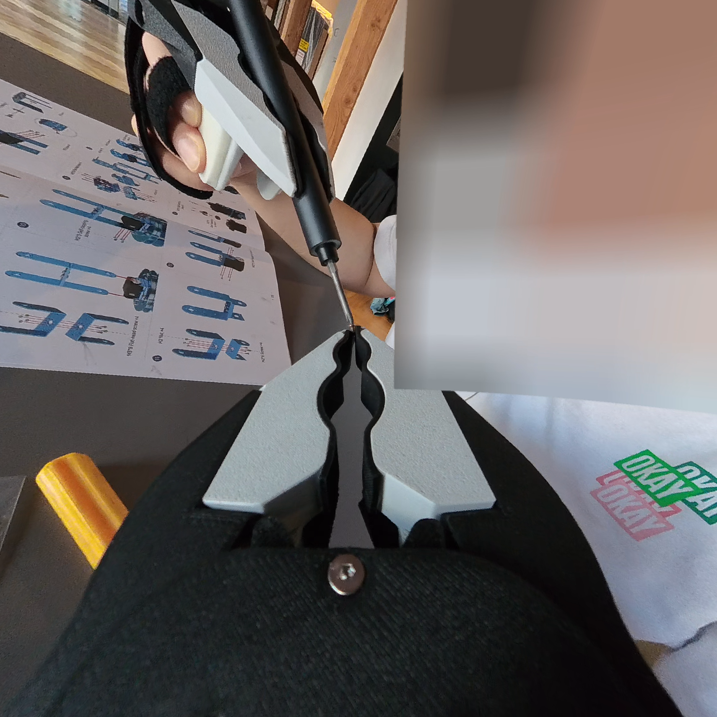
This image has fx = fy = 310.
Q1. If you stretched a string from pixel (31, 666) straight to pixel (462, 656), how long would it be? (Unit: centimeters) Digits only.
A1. 14.7

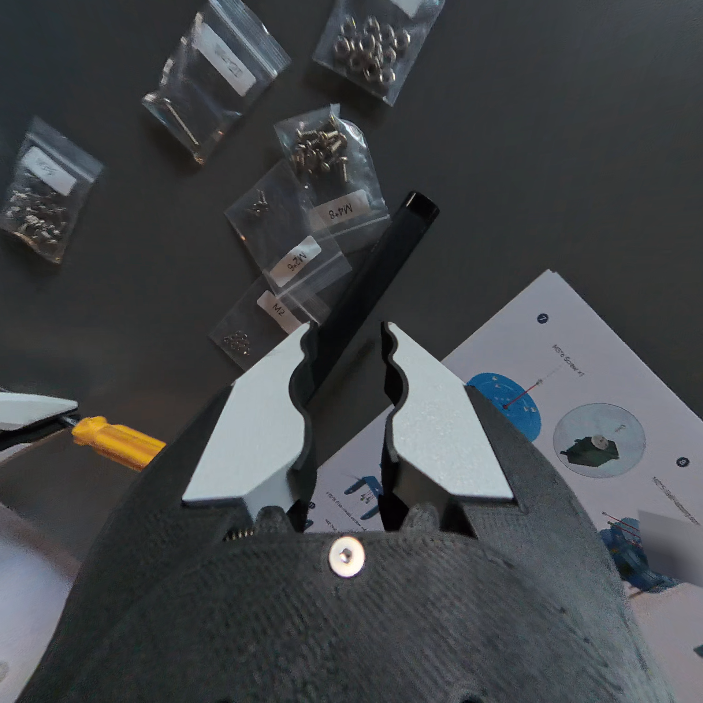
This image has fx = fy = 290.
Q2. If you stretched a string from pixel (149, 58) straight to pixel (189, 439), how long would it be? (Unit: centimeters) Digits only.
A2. 17.7

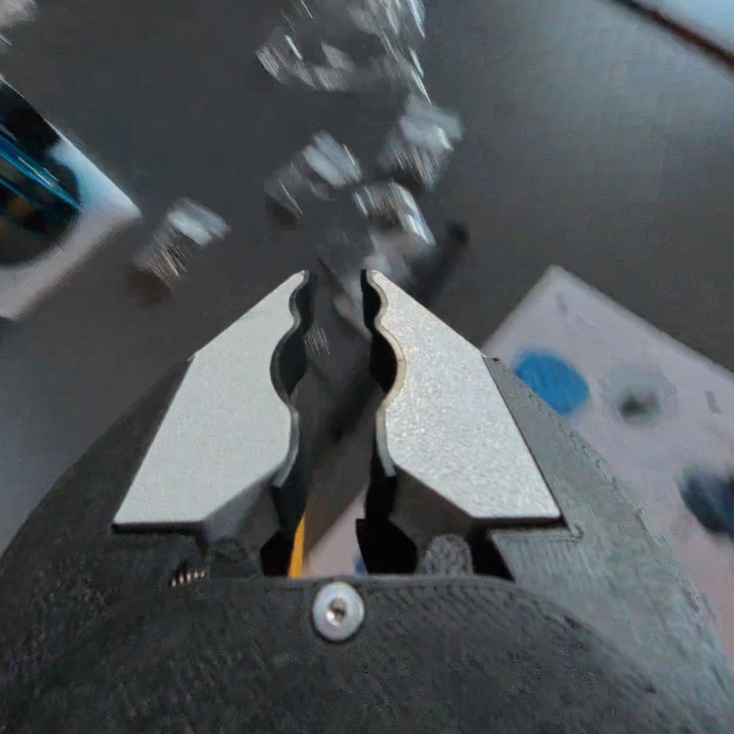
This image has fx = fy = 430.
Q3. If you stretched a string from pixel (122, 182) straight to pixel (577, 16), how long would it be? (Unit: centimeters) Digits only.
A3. 37.4

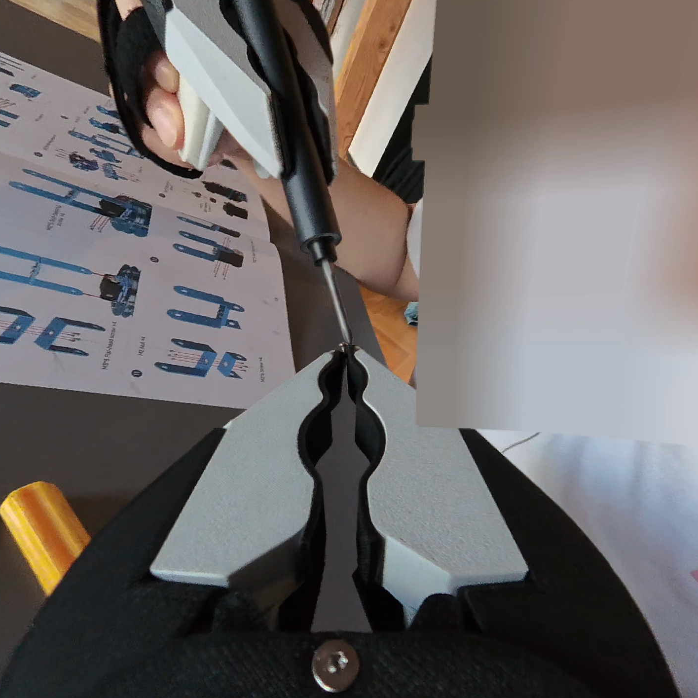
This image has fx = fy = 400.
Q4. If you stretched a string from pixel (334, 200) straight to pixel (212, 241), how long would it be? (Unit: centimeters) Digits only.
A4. 12.5

